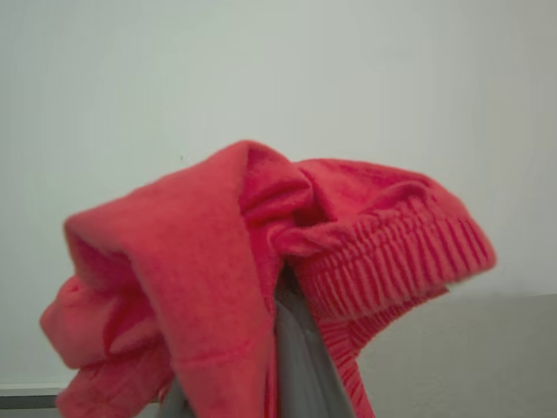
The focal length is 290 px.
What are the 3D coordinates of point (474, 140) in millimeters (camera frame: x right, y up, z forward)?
(448, 155, 672)

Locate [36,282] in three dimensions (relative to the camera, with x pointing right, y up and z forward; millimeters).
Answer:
(-485, -146, 522)

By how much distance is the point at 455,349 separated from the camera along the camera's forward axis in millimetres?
405

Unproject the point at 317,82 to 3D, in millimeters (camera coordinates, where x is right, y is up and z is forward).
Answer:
(75, 245, 573)

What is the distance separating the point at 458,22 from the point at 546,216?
568mm

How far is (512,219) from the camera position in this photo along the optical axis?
750 millimetres

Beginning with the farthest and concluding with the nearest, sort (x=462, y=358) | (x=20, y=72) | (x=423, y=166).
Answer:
(x=423, y=166) > (x=20, y=72) > (x=462, y=358)

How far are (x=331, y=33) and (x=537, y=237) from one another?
77.5cm

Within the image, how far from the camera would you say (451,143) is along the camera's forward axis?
2.168 ft

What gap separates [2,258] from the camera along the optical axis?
0.50m

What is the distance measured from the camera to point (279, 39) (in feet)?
1.77

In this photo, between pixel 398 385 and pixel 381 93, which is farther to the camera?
pixel 381 93

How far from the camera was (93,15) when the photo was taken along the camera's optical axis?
0.47 m

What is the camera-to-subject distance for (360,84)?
1.939 feet

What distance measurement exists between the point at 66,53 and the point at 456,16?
29.16 inches

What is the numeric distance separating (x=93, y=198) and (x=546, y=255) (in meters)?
1.17

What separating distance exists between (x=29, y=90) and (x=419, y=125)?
74.9 cm

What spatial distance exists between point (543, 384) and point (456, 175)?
0.46 meters

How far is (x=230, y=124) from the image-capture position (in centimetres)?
55.2

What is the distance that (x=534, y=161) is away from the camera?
0.73 metres

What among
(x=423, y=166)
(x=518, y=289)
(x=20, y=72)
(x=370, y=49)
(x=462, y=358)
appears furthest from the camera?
(x=518, y=289)

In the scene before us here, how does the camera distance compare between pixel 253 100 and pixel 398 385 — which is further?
pixel 253 100

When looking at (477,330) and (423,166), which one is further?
(423,166)
